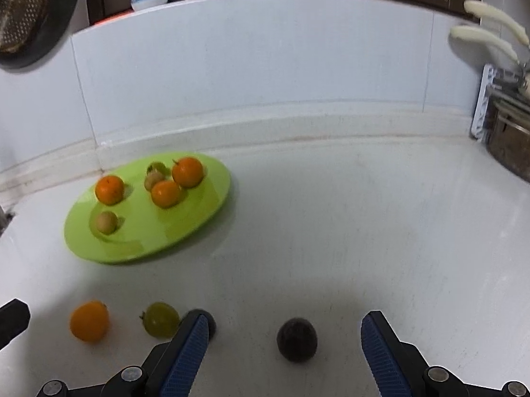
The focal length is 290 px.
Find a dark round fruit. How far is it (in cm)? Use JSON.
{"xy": [297, 339], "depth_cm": 18.0}
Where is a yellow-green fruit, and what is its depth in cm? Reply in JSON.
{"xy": [160, 317], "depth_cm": 19.4}
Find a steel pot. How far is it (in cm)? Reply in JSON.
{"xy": [528, 148], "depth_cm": 34.4}
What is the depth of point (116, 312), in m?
0.221
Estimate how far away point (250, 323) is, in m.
0.216
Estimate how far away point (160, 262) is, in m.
0.266
